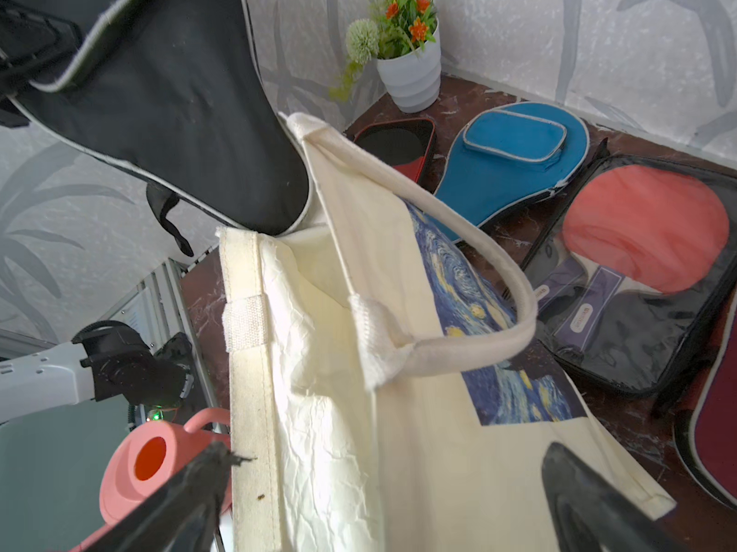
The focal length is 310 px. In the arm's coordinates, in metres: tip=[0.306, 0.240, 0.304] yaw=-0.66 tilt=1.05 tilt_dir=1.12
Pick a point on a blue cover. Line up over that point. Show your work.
Blue cover: at (489, 182)
Going straight down, the gripper lands at: (472, 476)
Gap right in the image ~ 0.072 m
Gap up in the image ~ 0.339 m
Image right, in the arm's axes = (cos(yaw), sin(yaw)) = (cos(-0.66), sin(-0.66)) = (0.790, -0.613)
Image up, in the arm's axes = (-sin(yaw), cos(yaw)) = (0.613, 0.790)
Move = gap right * image right + gap up * image up = 0.072 * (0.790, -0.613) + 0.339 * (0.613, 0.790) = (0.265, 0.224) m
Goal = tip + move = (0.306, 0.240) + (0.265, 0.224) = (0.571, 0.464) m
Distance to move = sqrt(0.265**2 + 0.224**2) = 0.347 m
Lined up already (within 0.02 m)? 0.347 >= 0.02, so no
